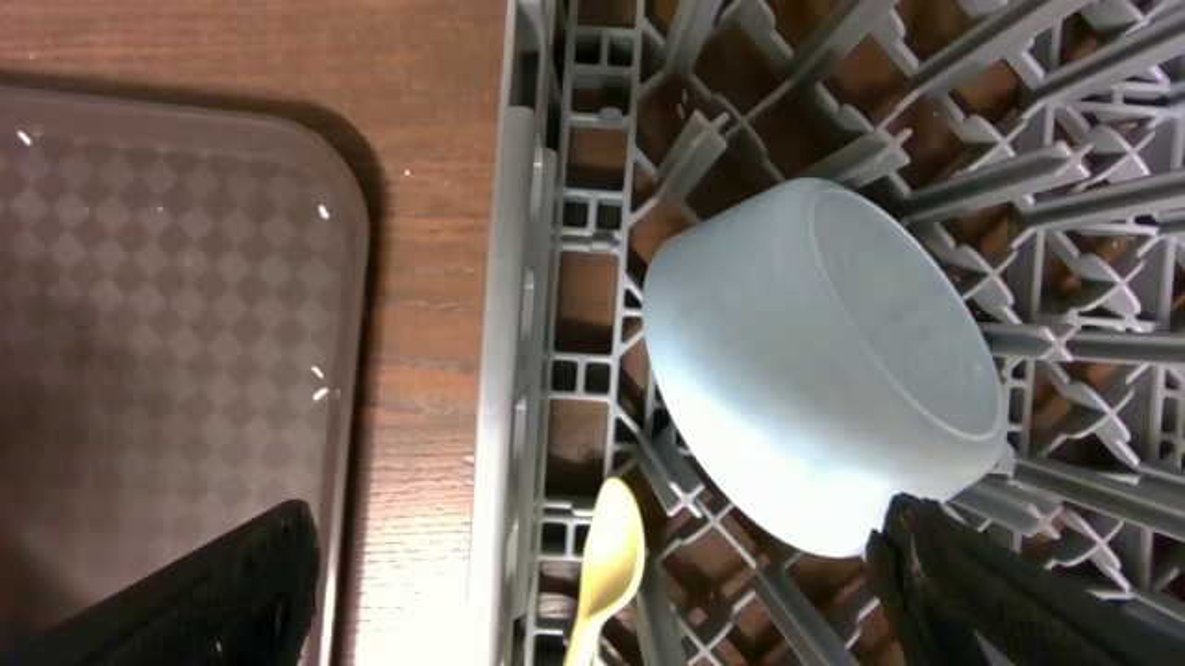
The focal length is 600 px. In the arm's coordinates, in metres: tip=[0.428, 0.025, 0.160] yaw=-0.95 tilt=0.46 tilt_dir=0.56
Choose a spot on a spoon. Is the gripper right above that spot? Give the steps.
Spoon: pixel (615, 546)
Going straight down, the gripper lands at: (578, 422)
Gap right in the image ≈ 0.014 m
Gap up in the image ≈ -0.044 m
Image right, in the arm's axes = (cos(yaw), sin(yaw)) = (cos(-0.95), sin(-0.95)) = (0.582, -0.813)
Image up, in the arm's axes = (-sin(yaw), cos(yaw)) = (0.813, 0.582)
Move = gap right · image right + gap up · image up = 0.014 · (0.582, -0.813) + (-0.044) · (0.813, 0.582) = (-0.028, -0.037) m
New position = tip + move = (0.428, 0.025) + (-0.028, -0.037) = (0.400, -0.012) m
Distance to move = √((-0.028)² + (-0.037)²) = 0.046 m
Lined up (within 0.02 m)? 0.046 ≥ 0.02, so no
